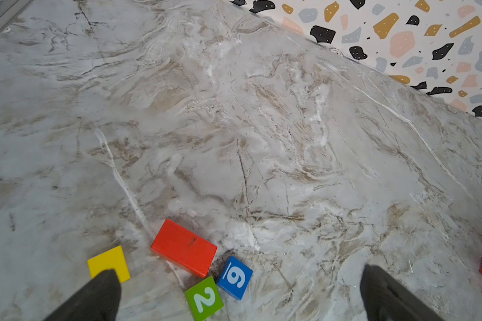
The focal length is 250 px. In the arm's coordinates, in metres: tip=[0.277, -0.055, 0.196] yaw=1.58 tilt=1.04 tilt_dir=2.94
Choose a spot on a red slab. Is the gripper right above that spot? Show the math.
Red slab: pixel (178, 245)
Where the gripper would land: (175, 297)
Error right in the picture ≈ -0.006 m
Error up in the picture ≈ 0.040 m
Picture right, in the arm's axes = (cos(yaw), sin(yaw)) = (cos(1.58), sin(1.58)) = (-0.009, 1.000)
Picture up, in the arm's axes = (-sin(yaw), cos(yaw)) = (-1.000, -0.009)
Move = error right × picture right + error up × picture up = -0.006 × (-0.009, 1.000) + 0.040 × (-1.000, -0.009) = (-0.040, -0.006) m
Target = tip + move = (0.277, -0.055) + (-0.040, -0.006) = (0.237, -0.061) m
Length of the move = √((-0.040)² + (-0.006)²) = 0.040 m
Lined up (within 0.02 m)? 0.040 ≥ 0.02, so no
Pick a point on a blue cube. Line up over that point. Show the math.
Blue cube: pixel (235, 279)
Where the gripper would land: (175, 297)
Error right in the picture ≈ 0.058 m
Error up in the picture ≈ 0.014 m
Picture right, in the arm's axes = (cos(yaw), sin(yaw)) = (cos(1.58), sin(1.58)) = (-0.009, 1.000)
Picture up, in the arm's axes = (-sin(yaw), cos(yaw)) = (-1.000, -0.009)
Move = error right × picture right + error up × picture up = 0.058 × (-0.009, 1.000) + 0.014 × (-1.000, -0.009) = (-0.015, 0.058) m
Target = tip + move = (0.277, -0.055) + (-0.015, 0.058) = (0.262, 0.003) m
Length of the move = √((-0.015)² + 0.058²) = 0.060 m
Already lined up (within 0.02 m)? 0.060 ≥ 0.02, so no
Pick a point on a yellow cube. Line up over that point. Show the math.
Yellow cube: pixel (111, 261)
Where the gripper would land: (175, 297)
Error right in the picture ≈ -0.066 m
Error up in the picture ≈ 0.028 m
Picture right, in the arm's axes = (cos(yaw), sin(yaw)) = (cos(1.58), sin(1.58)) = (-0.009, 1.000)
Picture up, in the arm's axes = (-sin(yaw), cos(yaw)) = (-1.000, -0.009)
Move = error right × picture right + error up × picture up = -0.066 × (-0.009, 1.000) + 0.028 × (-1.000, -0.009) = (-0.027, -0.066) m
Target = tip + move = (0.277, -0.055) + (-0.027, -0.066) = (0.250, -0.121) m
Length of the move = √((-0.027)² + (-0.066)²) = 0.071 m
Already lined up (within 0.02 m)? 0.071 ≥ 0.02, so no
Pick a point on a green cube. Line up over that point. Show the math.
Green cube: pixel (205, 303)
Where the gripper would land: (175, 297)
Error right in the picture ≈ 0.028 m
Error up in the picture ≈ -0.006 m
Picture right, in the arm's axes = (cos(yaw), sin(yaw)) = (cos(1.58), sin(1.58)) = (-0.009, 1.000)
Picture up, in the arm's axes = (-sin(yaw), cos(yaw)) = (-1.000, -0.009)
Move = error right × picture right + error up × picture up = 0.028 × (-0.009, 1.000) + (-0.006) × (-1.000, -0.009) = (0.006, 0.028) m
Target = tip + move = (0.277, -0.055) + (0.006, 0.028) = (0.283, -0.027) m
Length of the move = √(0.006² + 0.028²) = 0.029 m
Already lined up (within 0.02 m)? 0.029 ≥ 0.02, so no
